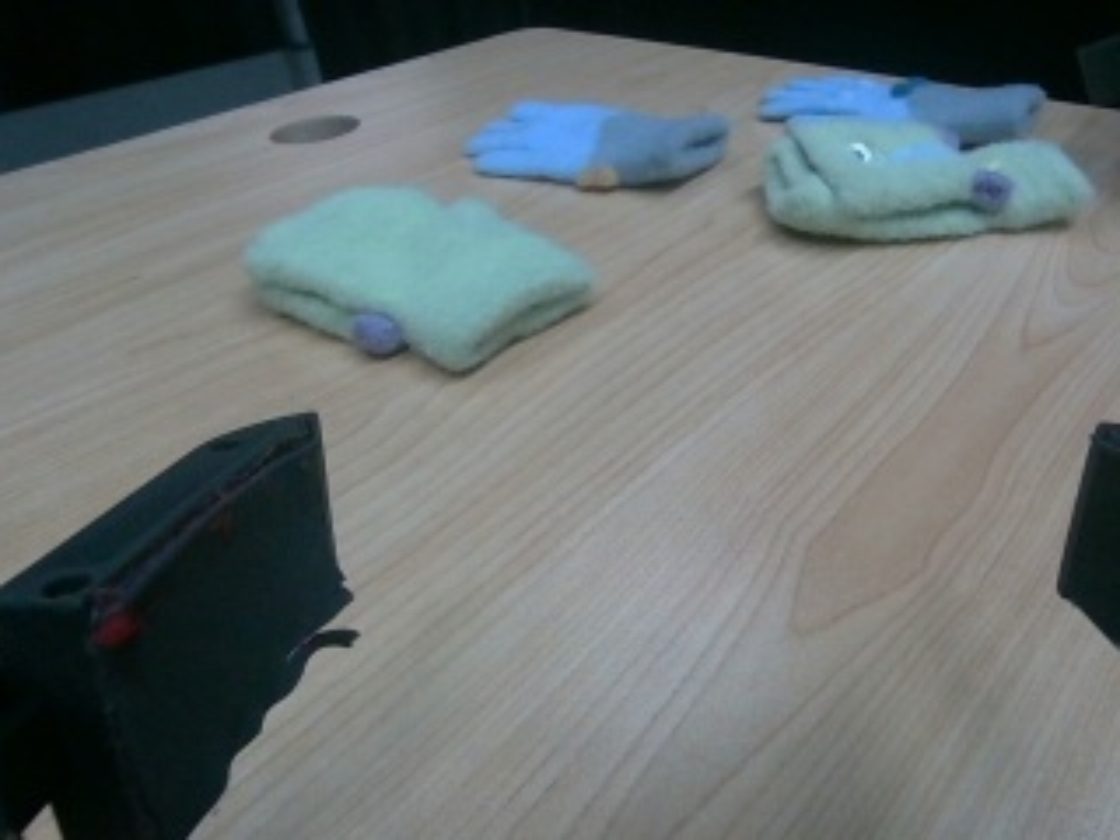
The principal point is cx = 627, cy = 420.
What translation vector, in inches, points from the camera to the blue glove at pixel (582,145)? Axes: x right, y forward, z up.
(-0.8, 13.9, 5.0)
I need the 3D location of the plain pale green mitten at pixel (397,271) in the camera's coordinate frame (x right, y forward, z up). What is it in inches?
(-2.9, 9.6, 1.9)
